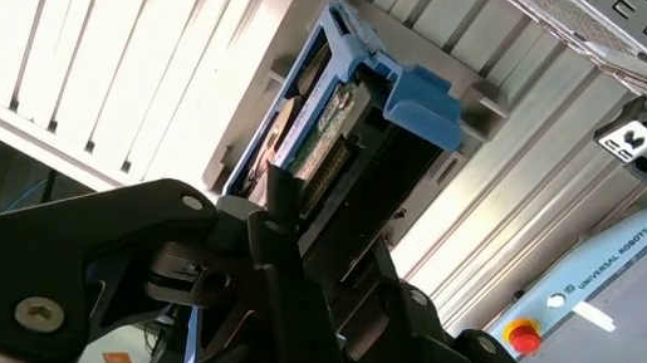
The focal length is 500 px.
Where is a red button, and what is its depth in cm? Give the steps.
Location: (525, 341)
Edge pixels: (509, 339), (540, 339)
Size in the image = 540 - 509 = 31 px
Real size ≈ 3.1 cm
Depth = focal length * real size / size in the image = 500 * 3.1 / 31 = 50.0 cm
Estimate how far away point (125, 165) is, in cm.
50.6
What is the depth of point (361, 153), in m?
0.13
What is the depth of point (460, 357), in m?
0.10
